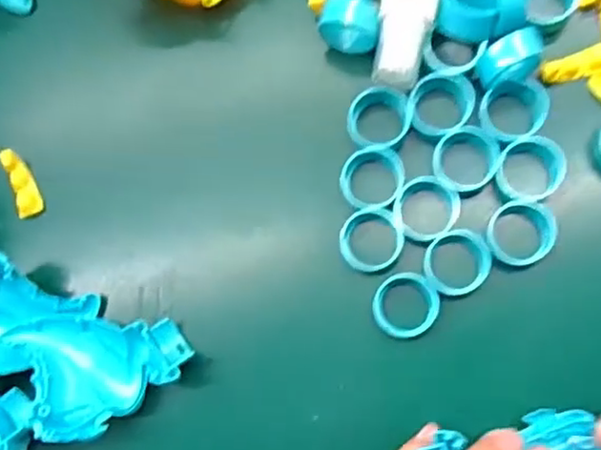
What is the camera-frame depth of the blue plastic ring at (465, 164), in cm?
26.2
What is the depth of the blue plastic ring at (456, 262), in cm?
26.0
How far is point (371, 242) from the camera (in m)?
0.259
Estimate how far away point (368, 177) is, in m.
0.260
